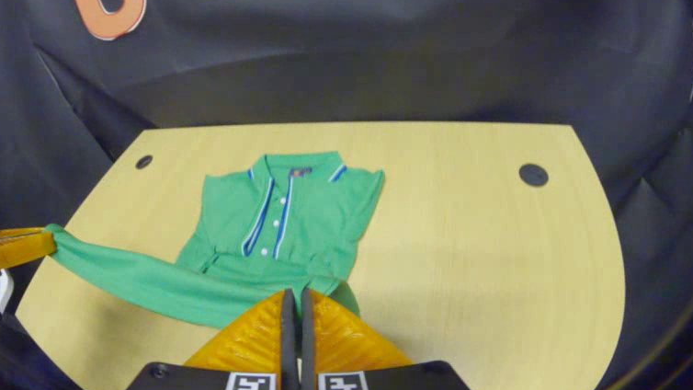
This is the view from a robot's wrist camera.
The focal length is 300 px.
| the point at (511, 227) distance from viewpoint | 381 millimetres |
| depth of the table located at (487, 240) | 377 millimetres |
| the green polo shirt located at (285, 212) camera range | 454 millimetres |
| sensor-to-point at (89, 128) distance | 671 millimetres |
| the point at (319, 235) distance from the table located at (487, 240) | 240 millimetres |
